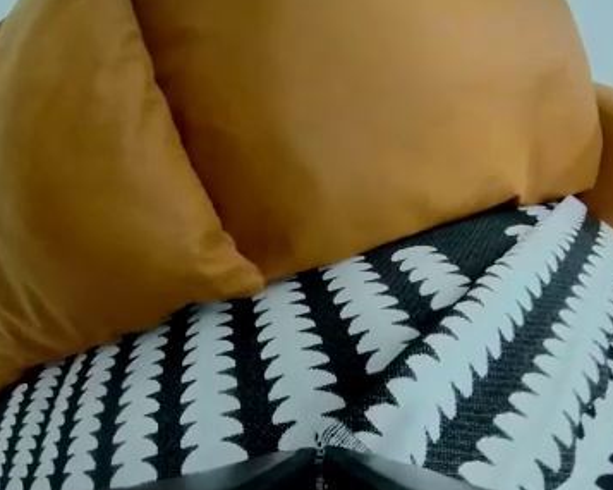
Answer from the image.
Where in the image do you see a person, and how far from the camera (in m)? no person visible
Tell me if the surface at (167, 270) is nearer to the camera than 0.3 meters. yes
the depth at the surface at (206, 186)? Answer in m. 0.198 meters
